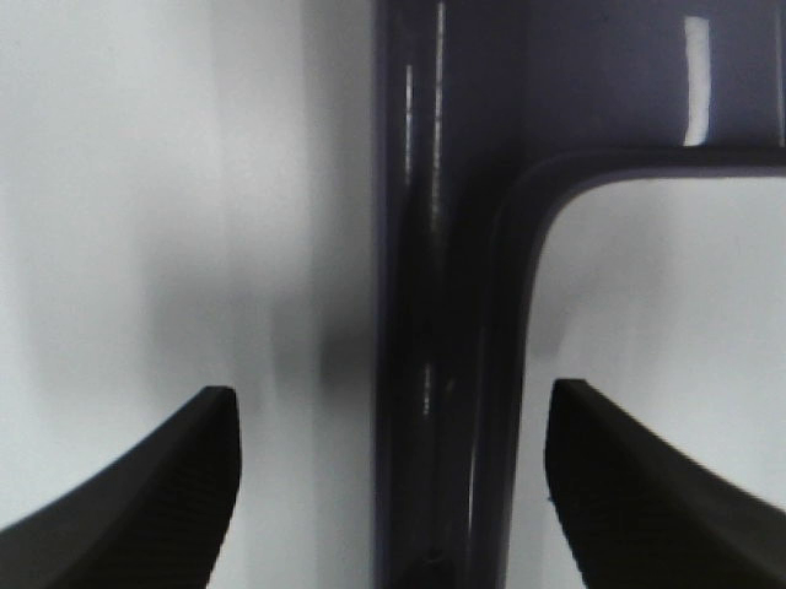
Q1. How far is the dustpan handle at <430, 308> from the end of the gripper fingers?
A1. 0.028 m away.

